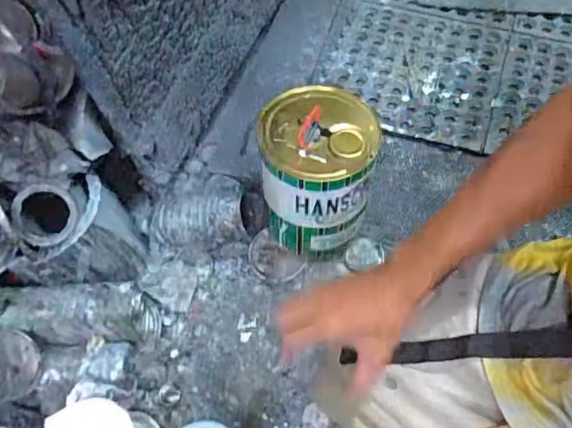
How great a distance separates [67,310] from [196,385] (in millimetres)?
202

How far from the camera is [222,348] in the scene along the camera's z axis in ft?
2.580

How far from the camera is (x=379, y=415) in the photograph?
583 mm

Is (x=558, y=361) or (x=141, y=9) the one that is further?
(x=141, y=9)

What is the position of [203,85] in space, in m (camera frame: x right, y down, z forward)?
(-0.130, -0.205, 0.844)

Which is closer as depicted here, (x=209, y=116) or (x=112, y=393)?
(x=112, y=393)

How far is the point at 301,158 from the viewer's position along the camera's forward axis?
672mm

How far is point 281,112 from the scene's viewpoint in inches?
28.09

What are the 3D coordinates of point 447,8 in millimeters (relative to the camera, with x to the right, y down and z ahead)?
(320, -407, 1008)

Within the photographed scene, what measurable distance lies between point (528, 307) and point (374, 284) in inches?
5.97

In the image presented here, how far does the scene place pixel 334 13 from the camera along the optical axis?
3.383ft

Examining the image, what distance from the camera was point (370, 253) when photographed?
2.708 ft

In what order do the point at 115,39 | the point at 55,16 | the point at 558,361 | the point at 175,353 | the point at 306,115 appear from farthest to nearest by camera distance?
the point at 175,353 > the point at 306,115 > the point at 115,39 > the point at 55,16 > the point at 558,361

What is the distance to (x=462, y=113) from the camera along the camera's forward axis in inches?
35.63

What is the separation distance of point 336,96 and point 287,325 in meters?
0.332

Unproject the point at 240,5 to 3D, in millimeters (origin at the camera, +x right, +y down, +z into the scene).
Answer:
(-74, -344, 861)

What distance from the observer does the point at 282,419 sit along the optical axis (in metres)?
0.739

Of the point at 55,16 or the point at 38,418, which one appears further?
the point at 38,418

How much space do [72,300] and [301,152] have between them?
0.346m

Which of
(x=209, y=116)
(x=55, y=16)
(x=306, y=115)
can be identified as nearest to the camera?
(x=55, y=16)

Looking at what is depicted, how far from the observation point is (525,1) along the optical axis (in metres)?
0.983

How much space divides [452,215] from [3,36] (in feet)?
1.734

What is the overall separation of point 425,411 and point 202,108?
1.834 ft
